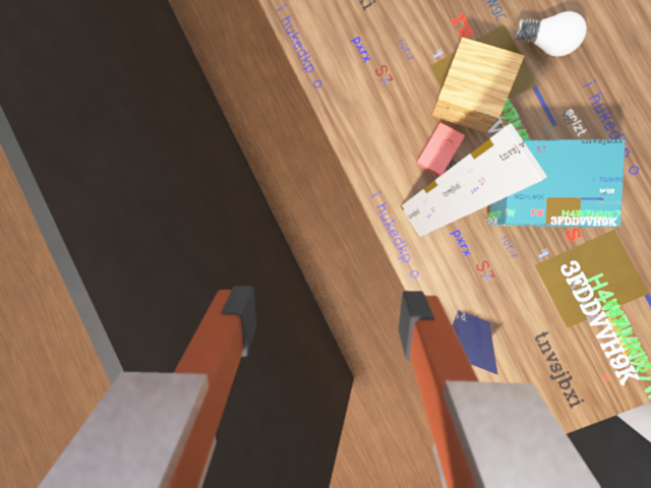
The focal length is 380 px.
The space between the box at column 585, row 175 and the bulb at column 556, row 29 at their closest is 4.9 in.
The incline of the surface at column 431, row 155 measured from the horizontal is 0°.
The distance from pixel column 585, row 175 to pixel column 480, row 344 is 9.3 in.
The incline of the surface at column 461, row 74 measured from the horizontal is 0°.
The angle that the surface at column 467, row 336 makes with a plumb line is 24°.
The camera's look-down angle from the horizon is 81°.
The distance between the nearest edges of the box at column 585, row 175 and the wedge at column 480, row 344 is 5.0 in.
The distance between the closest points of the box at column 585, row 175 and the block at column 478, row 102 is 1.3 in.
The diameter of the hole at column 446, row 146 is 0.8 in.
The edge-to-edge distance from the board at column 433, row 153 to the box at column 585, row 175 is 1.7 in.
